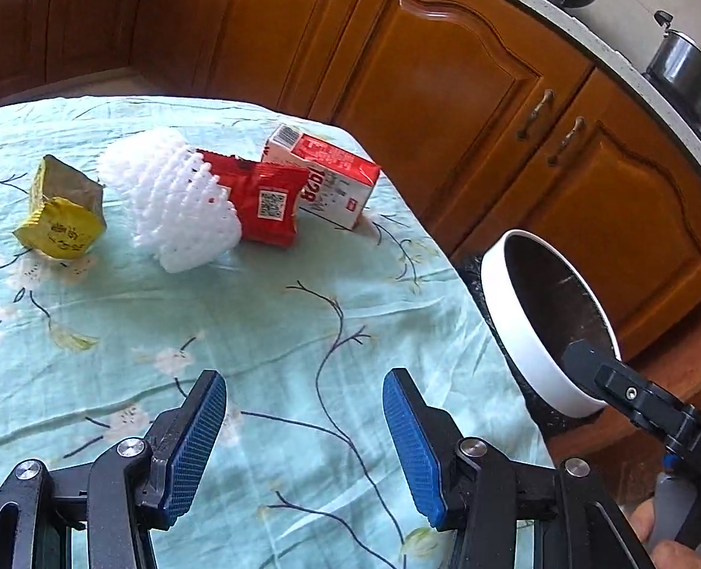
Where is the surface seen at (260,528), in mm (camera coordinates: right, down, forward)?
(-36, 109, 136)

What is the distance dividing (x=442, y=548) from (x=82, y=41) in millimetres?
1554

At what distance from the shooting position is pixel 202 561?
0.378ft

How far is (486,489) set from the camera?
2.58 inches

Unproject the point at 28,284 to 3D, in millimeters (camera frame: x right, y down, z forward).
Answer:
(-174, 0, 146)

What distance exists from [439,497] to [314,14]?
34.80 inches

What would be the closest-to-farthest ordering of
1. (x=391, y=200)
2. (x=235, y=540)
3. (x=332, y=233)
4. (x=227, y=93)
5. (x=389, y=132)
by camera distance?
(x=235, y=540), (x=332, y=233), (x=391, y=200), (x=389, y=132), (x=227, y=93)

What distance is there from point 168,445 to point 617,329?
0.82 meters

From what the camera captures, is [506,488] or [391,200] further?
[391,200]

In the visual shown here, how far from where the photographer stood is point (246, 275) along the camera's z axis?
22.0cm

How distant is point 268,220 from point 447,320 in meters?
0.15

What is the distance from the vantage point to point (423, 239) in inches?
12.54

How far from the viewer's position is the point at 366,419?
0.20 meters

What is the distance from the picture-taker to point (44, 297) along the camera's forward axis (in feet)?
0.49

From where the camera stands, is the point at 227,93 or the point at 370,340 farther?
the point at 227,93

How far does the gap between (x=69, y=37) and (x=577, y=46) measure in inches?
57.20

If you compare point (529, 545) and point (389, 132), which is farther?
point (389, 132)

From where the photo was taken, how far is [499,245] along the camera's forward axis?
1.070ft

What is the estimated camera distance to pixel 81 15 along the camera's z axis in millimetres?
757

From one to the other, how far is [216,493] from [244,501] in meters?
0.01

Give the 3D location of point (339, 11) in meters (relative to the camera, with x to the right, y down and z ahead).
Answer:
(-0.002, -0.577, 0.637)

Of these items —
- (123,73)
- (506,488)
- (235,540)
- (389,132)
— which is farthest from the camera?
(123,73)

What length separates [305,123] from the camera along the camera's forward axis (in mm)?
374
